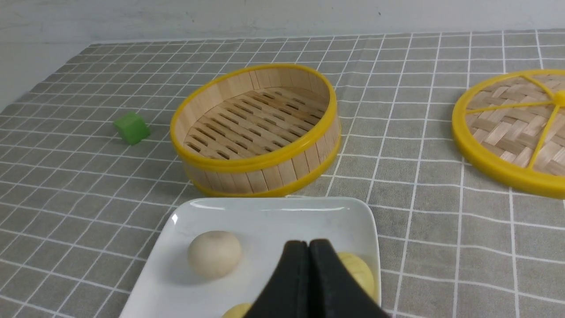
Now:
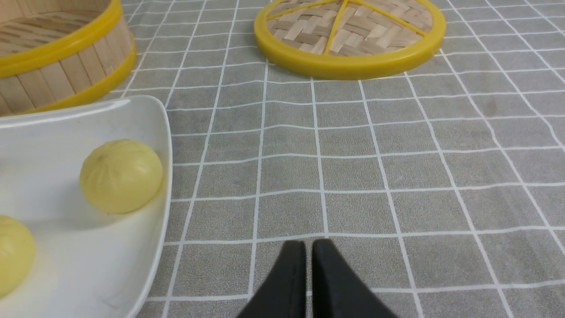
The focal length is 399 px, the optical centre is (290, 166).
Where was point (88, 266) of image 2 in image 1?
out of view
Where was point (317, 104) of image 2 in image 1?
[515, 224]
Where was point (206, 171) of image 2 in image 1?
[405, 283]
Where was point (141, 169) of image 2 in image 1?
hidden
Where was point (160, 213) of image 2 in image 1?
out of view
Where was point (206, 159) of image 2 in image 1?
[405, 269]
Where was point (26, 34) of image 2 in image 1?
[256, 111]
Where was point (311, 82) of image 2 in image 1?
[510, 194]
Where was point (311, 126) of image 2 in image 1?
[509, 252]
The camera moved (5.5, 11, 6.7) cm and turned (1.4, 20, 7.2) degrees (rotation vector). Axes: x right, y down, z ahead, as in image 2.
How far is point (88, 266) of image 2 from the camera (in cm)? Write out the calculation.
Same point in image 1: out of view, so can't triangulate
Depth ≈ 25.5 cm
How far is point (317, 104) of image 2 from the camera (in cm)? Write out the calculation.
Same point in image 1: (515, 224)
Lens distortion: small
Without the rotation = (515, 224) rotated by (-1.4, -20, -7.2) degrees = (362, 209)
Disparity in y = 209 - 104 = 105 px
Pixels from centre = 209 - 166 = 43 px
Depth = (focal length * move down - pixels from centre * move ahead) / disparity = (399 * 11 - 43 * 6.7) / 105 = (4389 - 288.1) / 105 = 4100.9 / 105 = 39.1 cm
